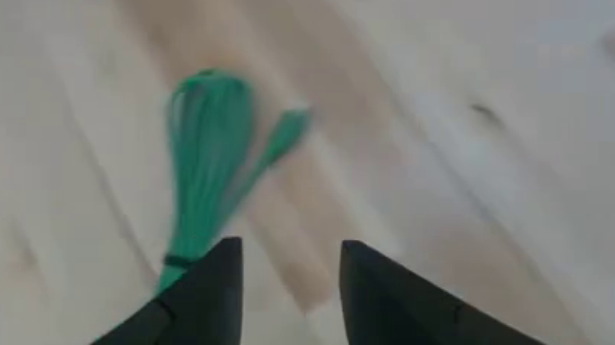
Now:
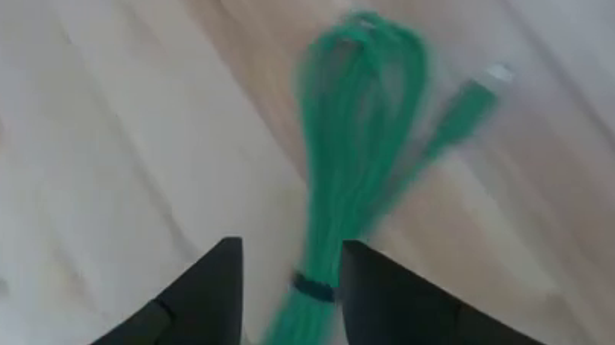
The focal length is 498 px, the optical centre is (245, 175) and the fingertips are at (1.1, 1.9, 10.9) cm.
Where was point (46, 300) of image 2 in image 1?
out of view
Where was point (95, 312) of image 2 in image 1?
[44, 288]
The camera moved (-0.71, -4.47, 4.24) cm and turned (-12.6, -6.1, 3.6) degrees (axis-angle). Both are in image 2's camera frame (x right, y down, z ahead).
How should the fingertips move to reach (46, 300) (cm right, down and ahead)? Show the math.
Same point in image 1: out of view, so can't triangulate
Estimated depth: about 17.8 cm
Right of the camera = (x - centre x) * depth / focal length = (46 - 245) * 17.8 / 498 = -7.1 cm
Down from the camera = (y - centre y) * depth / focal length = (300 - 175) * 17.8 / 498 = 4.5 cm
From the fingertips = (right, down, depth) - fingertips = (-7.1, 4.5, 17.8) - (1.1, 1.9, 10.9) = (-8.2, 2.6, 6.9) cm
Between the fingers? no
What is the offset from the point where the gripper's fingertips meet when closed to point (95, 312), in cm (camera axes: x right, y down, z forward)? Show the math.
Same point in image 1: (44, 288)
Lens distortion: small
Without the rotation = (44, 288) rotated by (12.6, 6.1, -3.6) degrees = (111, 185)
Disparity in y = 185 - 312 = -127 px
Pixels from centre = 185 - 175 = 10 px
Depth = (focal length * move down - pixels from centre * move ahead) / disparity = (498 * (-4.47) - 10 * 4.24) / (-127) = (-2226.06 - 42.4) / (-127) = -2268.46 / (-127) = 17.9 cm
Right of the camera = (x - centre x) * depth / focal length = (95 - 245) * 17.9 / 498 = -5.4 cm
Down from the camera = (y - centre y) * depth / focal length = (312 - 175) * 17.9 / 498 = 4.9 cm
From the fingertips = (right, down, depth) - fingertips = (-5.4, 4.9, 17.9) - (1.1, 1.9, 10.9) = (-6.5, 3.0, 7.0) cm
Between the fingers? no
